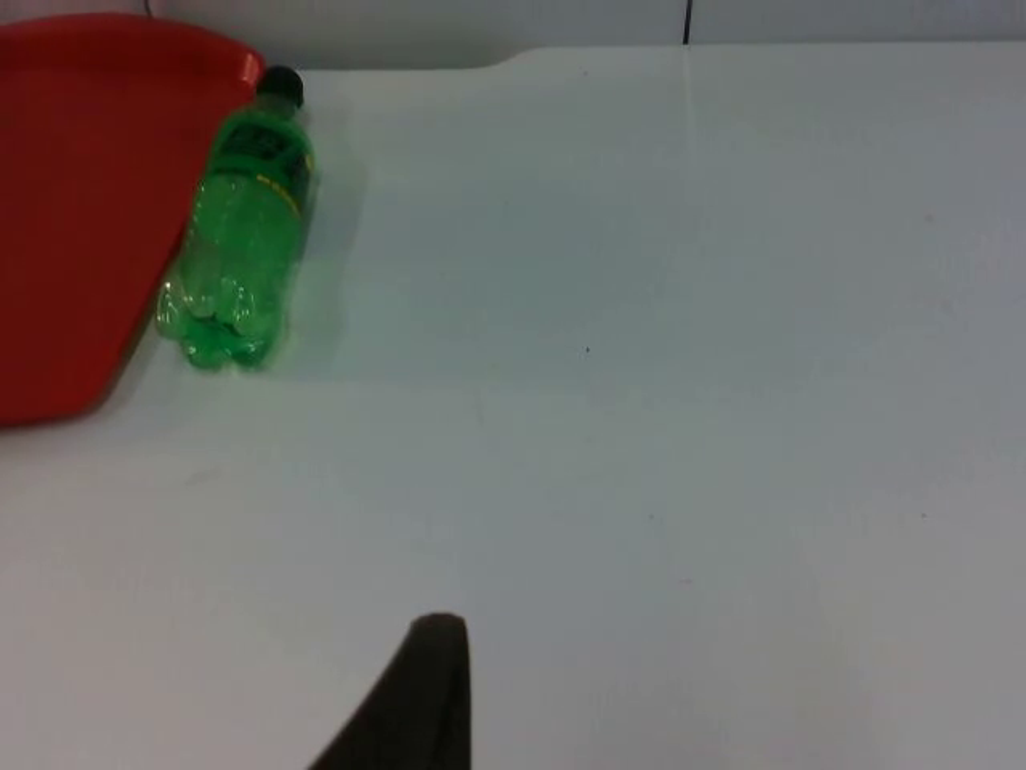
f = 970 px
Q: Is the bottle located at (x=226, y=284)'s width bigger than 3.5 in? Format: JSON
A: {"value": false}
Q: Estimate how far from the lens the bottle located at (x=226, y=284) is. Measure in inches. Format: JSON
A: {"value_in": 20.0}
